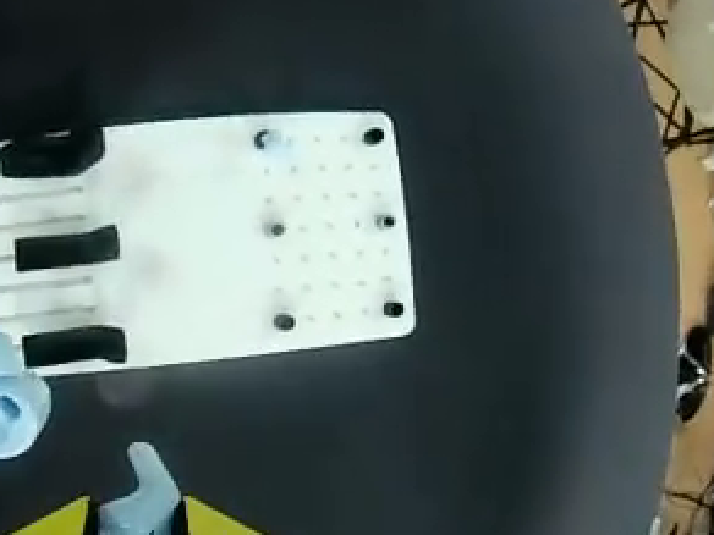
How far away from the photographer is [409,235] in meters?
0.380

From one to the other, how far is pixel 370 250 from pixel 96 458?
0.234 metres

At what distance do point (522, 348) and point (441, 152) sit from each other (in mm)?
169

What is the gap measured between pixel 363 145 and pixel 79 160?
0.627 ft

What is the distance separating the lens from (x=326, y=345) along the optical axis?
0.346 meters

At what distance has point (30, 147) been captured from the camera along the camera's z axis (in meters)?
0.254

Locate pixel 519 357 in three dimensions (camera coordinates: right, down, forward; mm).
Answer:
(142, 70, 422)

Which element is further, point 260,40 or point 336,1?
point 336,1

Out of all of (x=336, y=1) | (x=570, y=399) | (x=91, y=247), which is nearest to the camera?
(x=91, y=247)

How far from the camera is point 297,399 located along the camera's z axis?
0.347m

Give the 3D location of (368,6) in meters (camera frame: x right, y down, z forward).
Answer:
(0.025, -0.204, 0.377)

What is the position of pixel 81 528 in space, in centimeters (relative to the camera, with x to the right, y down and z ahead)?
(-4.4, 4.5, 7.1)

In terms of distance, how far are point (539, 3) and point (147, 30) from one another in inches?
14.76

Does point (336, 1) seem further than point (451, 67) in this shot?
No

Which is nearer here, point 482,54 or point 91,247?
point 91,247

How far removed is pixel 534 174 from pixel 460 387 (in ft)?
0.617

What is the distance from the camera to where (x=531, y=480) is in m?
0.434

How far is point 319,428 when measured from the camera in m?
0.353

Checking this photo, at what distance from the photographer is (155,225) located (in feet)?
1.000

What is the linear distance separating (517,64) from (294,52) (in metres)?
0.211

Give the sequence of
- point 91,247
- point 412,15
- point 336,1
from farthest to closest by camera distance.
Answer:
point 412,15 → point 336,1 → point 91,247

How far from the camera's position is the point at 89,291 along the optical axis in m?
0.288

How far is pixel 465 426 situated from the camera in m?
0.402
